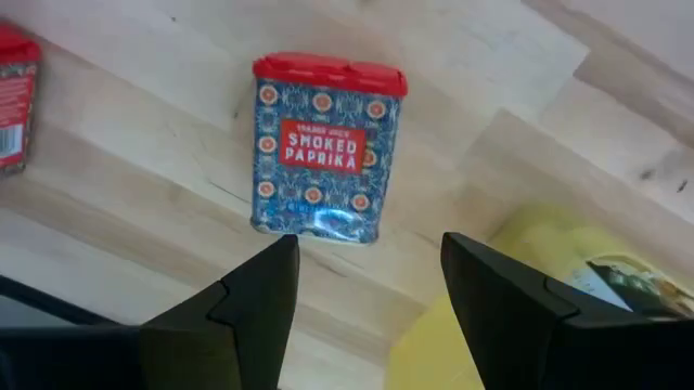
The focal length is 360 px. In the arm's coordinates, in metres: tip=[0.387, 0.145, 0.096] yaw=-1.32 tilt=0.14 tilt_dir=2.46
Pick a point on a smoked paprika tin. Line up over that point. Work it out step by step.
Smoked paprika tin: pixel (329, 99)
Going straight down, the gripper lands at: (382, 180)
Offset right in the image ≈ -0.024 m
Offset up in the image ≈ 0.037 m
Image right, in the arm's axes = (cos(yaw), sin(yaw)) = (cos(-1.32), sin(-1.32)) = (0.248, -0.969)
Image up, in the arm's axes = (-sin(yaw), cos(yaw)) = (0.969, 0.248)
Move = offset right * image right + offset up * image up = -0.024 * (0.248, -0.969) + 0.037 * (0.969, 0.248) = (0.030, 0.032) m
Target = tip + move = (0.387, 0.145) + (0.030, 0.032) = (0.417, 0.177) m
Distance to move = sqrt(0.030^2 + 0.032^2) = 0.044 m
Already lined up (within 0.02 m)? 0.044 >= 0.02, so no
